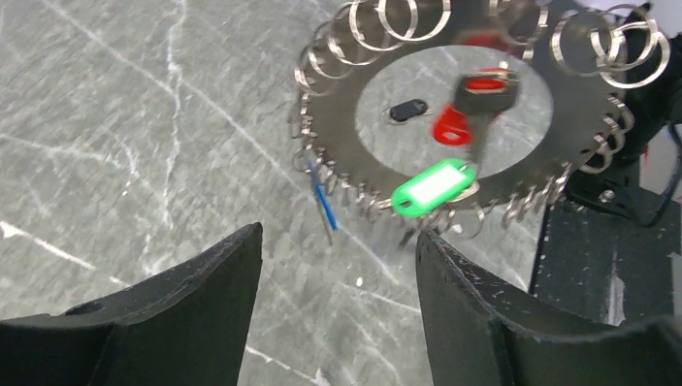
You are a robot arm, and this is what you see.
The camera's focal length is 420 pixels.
1. Would you say the spot at pixel (260, 17) or the green tag at (435, 187) is farther from the camera?
Options: the spot at pixel (260, 17) | the green tag at (435, 187)
the spot at pixel (260, 17)
2. The spot at pixel (178, 326) closer than the red key at (450, 128)?
Options: No | Yes
Yes
3. How far does the spot at pixel (484, 96) lie from the point of view of this shot?
Options: 15.6 centimetres | 31.8 centimetres
15.6 centimetres
4. Range to the spot at pixel (448, 20)?
Options: 27.0 centimetres | 102.3 centimetres | 52.5 centimetres | 13.9 centimetres
13.9 centimetres
5. Tell me which of the spot at pixel (348, 310) and the spot at pixel (405, 168) is more distant from the lens.
Options: the spot at pixel (348, 310) | the spot at pixel (405, 168)
the spot at pixel (405, 168)
